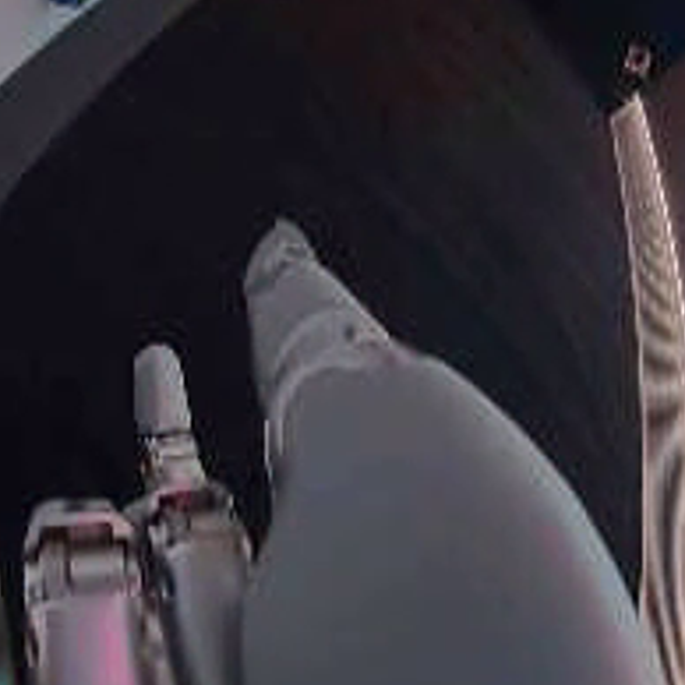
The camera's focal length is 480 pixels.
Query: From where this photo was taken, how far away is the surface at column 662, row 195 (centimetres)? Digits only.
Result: 225.0
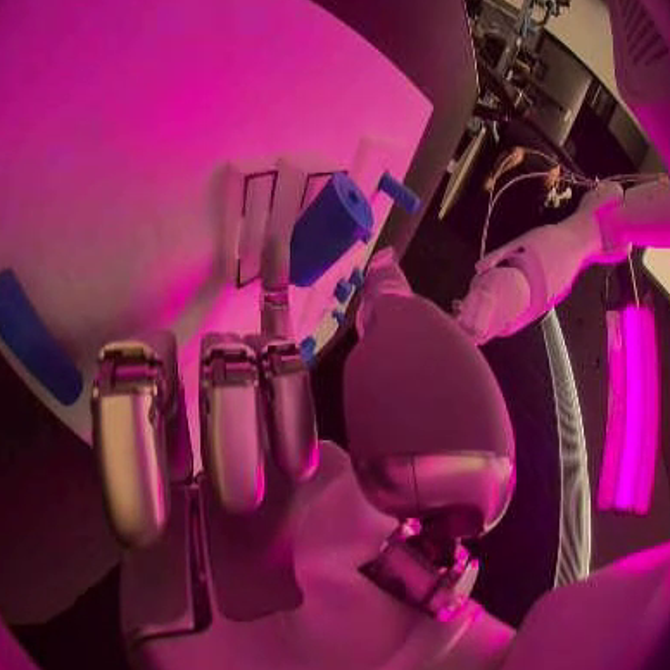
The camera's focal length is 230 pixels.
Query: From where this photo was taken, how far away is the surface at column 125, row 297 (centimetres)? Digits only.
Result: 7.4
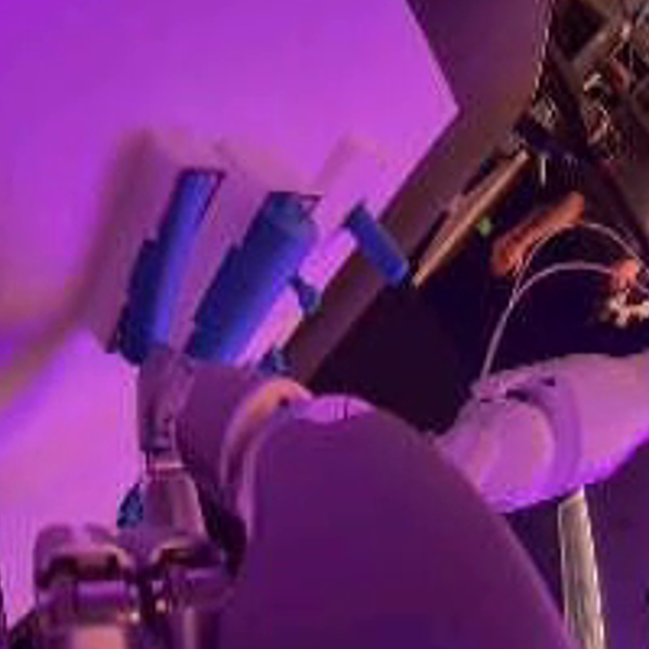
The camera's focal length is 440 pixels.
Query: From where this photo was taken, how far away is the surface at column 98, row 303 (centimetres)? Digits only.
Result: 12.0
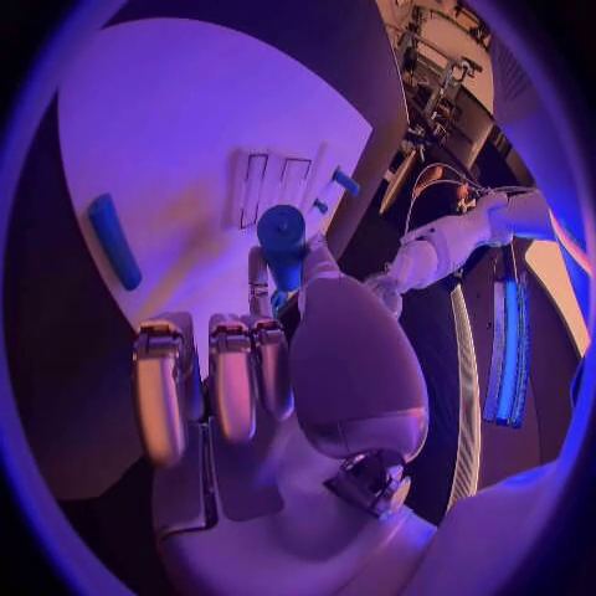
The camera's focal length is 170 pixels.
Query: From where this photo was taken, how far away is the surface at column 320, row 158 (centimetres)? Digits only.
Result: 18.0
